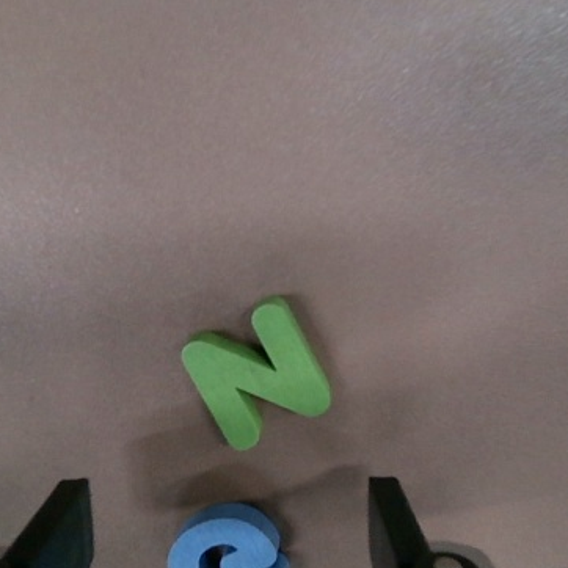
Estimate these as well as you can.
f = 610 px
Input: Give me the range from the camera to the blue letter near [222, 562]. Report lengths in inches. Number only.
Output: 6.5
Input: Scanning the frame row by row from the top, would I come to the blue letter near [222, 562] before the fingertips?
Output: no
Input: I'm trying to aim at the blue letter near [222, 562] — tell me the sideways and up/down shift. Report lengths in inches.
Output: left: 0.1 / down: 0.7
